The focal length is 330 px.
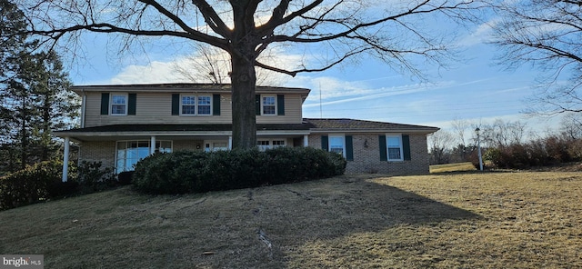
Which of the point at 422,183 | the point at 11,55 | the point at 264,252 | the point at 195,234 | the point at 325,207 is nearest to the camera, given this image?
the point at 264,252

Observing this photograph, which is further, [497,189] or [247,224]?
[497,189]

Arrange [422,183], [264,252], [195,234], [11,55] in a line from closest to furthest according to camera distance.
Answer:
[264,252] < [195,234] < [422,183] < [11,55]

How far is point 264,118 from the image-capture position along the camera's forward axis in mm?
17484

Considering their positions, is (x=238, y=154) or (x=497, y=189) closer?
(x=497, y=189)

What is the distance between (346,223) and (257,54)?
293 inches

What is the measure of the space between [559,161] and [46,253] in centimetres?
2252

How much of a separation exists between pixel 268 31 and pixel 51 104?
910 inches

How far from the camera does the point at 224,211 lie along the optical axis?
5.52 m

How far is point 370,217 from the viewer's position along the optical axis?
473cm

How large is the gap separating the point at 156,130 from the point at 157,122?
2033mm

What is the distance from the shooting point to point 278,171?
8594mm

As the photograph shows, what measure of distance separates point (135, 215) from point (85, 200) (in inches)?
154

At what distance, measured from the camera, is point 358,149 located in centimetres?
1723

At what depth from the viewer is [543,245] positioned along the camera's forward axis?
11.1 feet

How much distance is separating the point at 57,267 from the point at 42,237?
6.40 feet

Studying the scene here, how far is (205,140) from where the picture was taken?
55.3 ft

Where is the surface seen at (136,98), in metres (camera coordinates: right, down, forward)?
(-7.67, -1.79, 16.62)

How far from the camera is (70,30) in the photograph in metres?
9.95

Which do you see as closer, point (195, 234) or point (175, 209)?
point (195, 234)

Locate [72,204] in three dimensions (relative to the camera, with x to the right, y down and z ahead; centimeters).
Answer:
(-533, 172, 814)

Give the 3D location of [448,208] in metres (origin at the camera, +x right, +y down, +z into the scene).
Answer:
(2.34, 1.10, 4.96)

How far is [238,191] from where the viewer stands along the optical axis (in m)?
7.61
